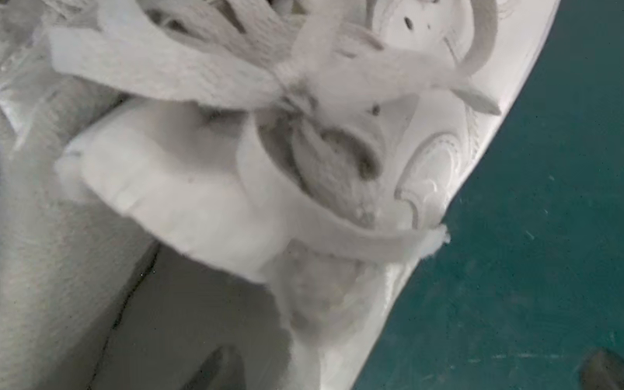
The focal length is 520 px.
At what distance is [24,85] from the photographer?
12.5 centimetres

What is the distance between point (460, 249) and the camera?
0.201 meters

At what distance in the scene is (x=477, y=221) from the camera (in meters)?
0.199

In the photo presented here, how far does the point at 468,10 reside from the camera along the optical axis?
0.465 feet

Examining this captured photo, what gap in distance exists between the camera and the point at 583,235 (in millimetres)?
190

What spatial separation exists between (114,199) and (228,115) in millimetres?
22

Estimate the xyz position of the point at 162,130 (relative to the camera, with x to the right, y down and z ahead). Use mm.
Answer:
(-25, -11, 98)

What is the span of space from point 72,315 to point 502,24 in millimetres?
138

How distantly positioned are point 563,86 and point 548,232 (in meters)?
0.054

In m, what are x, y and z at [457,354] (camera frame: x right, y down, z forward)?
(0.056, 0.056, 0.204)

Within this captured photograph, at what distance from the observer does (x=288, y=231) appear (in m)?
0.099

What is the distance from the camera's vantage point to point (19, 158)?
0.124 m

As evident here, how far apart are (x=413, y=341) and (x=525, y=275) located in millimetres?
49

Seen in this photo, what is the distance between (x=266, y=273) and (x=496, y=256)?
0.405 ft

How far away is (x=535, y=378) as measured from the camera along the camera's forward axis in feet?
0.646

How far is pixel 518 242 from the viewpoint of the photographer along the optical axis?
7.71 inches

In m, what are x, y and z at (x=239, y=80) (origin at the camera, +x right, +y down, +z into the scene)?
(-0.012, -0.019, 0.094)

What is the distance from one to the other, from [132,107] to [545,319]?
16.4 cm

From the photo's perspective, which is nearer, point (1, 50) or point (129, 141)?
point (129, 141)
